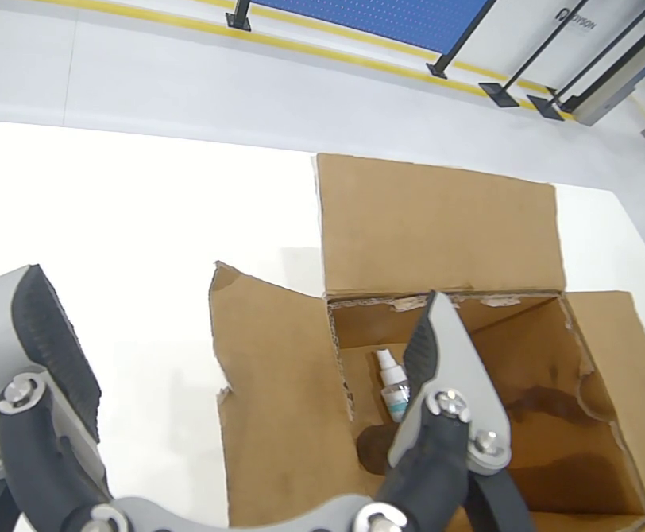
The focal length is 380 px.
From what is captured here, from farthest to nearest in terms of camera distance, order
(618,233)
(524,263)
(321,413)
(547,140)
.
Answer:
(547,140) → (618,233) → (524,263) → (321,413)

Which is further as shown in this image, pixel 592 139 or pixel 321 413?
pixel 592 139

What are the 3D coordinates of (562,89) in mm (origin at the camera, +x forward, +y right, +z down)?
(3489, 2012, -1480)

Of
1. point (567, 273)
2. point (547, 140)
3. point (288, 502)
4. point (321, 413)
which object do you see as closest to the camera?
point (288, 502)

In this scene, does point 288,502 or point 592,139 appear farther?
point 592,139

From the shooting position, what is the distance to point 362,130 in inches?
85.99

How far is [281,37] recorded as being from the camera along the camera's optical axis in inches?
89.64

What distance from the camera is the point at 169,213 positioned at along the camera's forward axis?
1.507 feet

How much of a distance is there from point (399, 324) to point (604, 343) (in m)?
0.223

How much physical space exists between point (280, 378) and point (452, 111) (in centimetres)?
289.6

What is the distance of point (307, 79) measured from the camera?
7.227 feet

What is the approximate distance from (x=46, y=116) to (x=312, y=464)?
1704mm

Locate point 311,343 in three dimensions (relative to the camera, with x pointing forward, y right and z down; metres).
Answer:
(0.267, -0.008, 0.055)

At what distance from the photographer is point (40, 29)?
4.999 ft

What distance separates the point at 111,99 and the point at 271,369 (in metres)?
1.741

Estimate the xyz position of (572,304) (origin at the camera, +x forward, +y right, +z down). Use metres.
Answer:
(0.453, 0.272, 0.043)

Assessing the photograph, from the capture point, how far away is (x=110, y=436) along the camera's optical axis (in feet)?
1.052

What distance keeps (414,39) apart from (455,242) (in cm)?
278.1

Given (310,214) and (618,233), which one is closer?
(310,214)

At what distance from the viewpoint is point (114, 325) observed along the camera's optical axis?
0.367 meters

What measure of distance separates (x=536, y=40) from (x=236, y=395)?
360.0cm

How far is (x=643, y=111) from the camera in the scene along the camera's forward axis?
4297 mm

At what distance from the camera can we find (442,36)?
8.912ft
